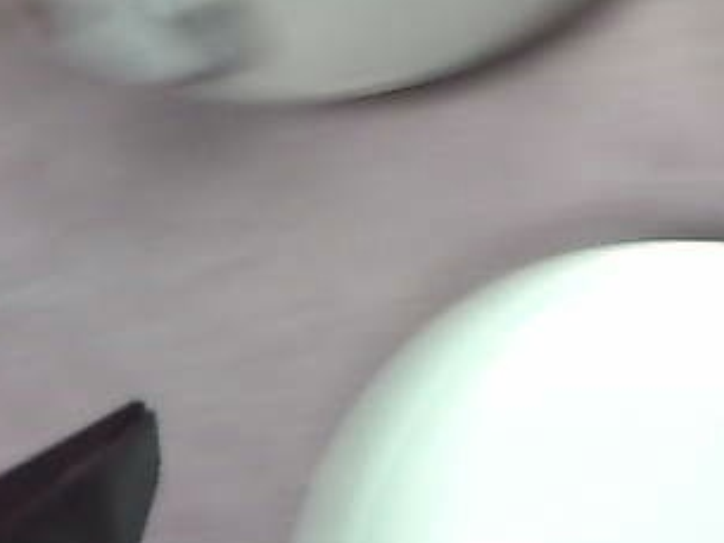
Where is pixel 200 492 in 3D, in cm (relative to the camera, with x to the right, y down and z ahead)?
(-4.9, 6.8, 35.5)

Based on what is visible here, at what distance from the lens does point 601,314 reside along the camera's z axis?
0.319 metres

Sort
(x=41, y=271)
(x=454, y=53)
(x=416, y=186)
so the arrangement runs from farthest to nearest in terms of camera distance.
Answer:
(x=41, y=271) → (x=416, y=186) → (x=454, y=53)

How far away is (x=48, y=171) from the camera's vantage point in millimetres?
405

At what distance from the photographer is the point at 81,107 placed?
41.0 centimetres

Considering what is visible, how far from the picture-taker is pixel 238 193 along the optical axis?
0.382 metres

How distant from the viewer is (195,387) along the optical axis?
36.6cm

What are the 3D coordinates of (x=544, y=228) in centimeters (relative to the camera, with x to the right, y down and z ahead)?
(5.9, -1.4, 34.7)

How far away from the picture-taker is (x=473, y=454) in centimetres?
32.3

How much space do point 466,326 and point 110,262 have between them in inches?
5.36

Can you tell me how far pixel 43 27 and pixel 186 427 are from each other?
0.132 m

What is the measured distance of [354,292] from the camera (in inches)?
14.16

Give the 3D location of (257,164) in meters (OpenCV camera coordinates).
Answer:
(-0.036, -0.038, 0.383)

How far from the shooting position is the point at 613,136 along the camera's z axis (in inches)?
13.75

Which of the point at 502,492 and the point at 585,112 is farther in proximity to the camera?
the point at 585,112

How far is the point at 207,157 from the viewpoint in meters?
0.390

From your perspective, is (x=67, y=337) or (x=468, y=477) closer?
(x=468, y=477)

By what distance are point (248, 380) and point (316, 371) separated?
0.023 m

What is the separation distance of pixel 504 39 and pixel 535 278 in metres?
0.084

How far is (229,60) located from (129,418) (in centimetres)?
21.4

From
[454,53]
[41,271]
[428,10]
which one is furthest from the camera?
[41,271]

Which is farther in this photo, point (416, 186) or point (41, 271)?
point (41, 271)

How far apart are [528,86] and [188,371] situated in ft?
0.484
